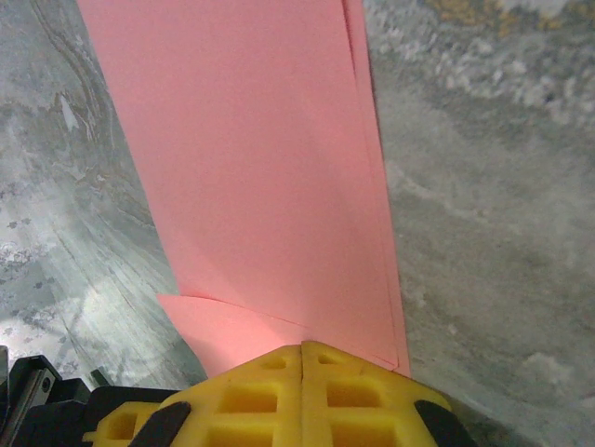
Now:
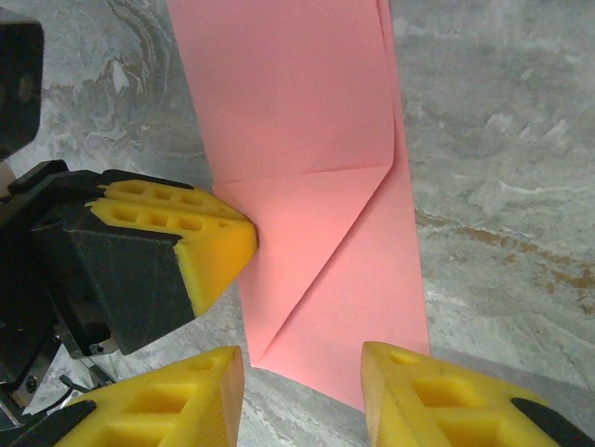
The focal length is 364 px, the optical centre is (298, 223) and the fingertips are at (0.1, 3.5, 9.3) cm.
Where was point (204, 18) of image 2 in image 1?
[138, 77]
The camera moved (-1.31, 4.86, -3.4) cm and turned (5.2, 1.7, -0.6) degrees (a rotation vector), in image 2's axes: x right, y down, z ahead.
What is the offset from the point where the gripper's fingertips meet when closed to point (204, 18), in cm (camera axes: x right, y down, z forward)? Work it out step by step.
Same point in image 1: (138, 77)
Lens distortion: small
Without the rotation = (138, 77) rotated by (-5.2, -1.7, 0.6) degrees = (132, 111)
Disparity in y = 111 - 18 = 93 px
Pixels from centre = 111 - 223 = -112 px
Depth = (focal length * move down - pixels from centre * move ahead) / disparity = (364 * 4.86 - (-112) * (-3.4)) / 93 = (1769.04 - 380.8) / 93 = 1388.24 / 93 = 14.9 cm
Right of the camera = (x - centre x) * depth / focal length = (204 - 298) * 14.9 / 364 = -3.8 cm
Down from the camera = (y - centre y) * depth / focal length = (18 - 223) * 14.9 / 364 = -8.4 cm
Offset = (right, down, depth) - fingertips = (-3.8, -8.4, 14.9) - (0.1, 3.5, 9.3) = (-3.9, -11.9, 5.6) cm
Is that point where the fingertips would close? no
